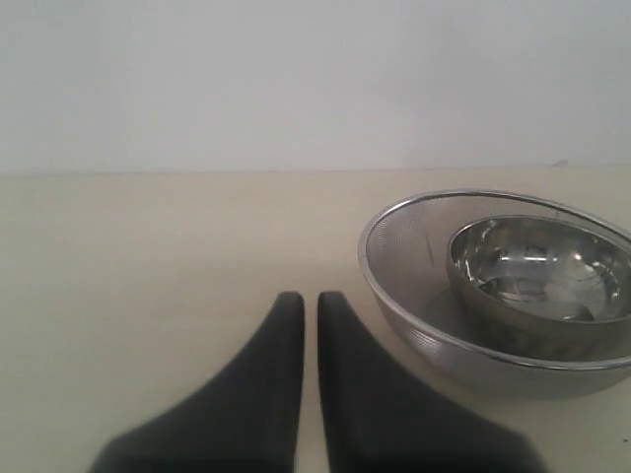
[request] camera to the surface at (607, 430) distance pls
Tell me briefly.
[reply] 31.3cm or so.
[request] Tell me the distance from the camera to the surface at (268, 20). Tell me briefly.
[reply] It's about 58.9cm away.
[request] How far from the camera would you say the surface at (63, 328) is? Tell me briefly.
[reply] The surface at (63, 328) sits about 40.5cm away.
[request] What distance separates the surface at (455, 23) from the camera? Tell me briefly.
[reply] 59.5cm from the camera.
[request] I'd like the distance from the camera to the surface at (244, 313). Tell me briefly.
[reply] Depth: 41.8cm.
[request] The surface at (445, 95) is how far from the camera? Tell me briefly.
[reply] I'd say 63.6cm.
